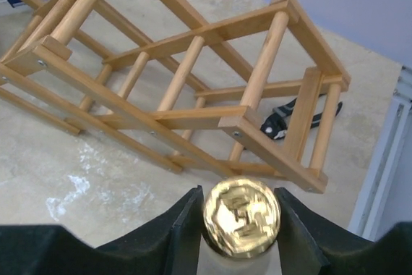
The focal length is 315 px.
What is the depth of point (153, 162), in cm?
43.4
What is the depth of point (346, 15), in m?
0.52
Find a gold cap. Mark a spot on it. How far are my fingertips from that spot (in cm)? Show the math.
Where the fingertips would meet: at (238, 192), depth ≈ 14.6 cm
Gold cap: at (241, 217), depth ≈ 11.6 cm
Ahead = object depth − fingertip depth = 11.6 − 14.6 = -3.0 cm
Right of the fingertips ≈ 0.1 cm
Down from the fingertips ≈ 0.2 cm
Straight-line distance = √(ahead² + right² + down²) = √((-3.0)² + 0.1² + 0.2²) = 3.0 cm
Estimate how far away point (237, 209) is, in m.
0.12
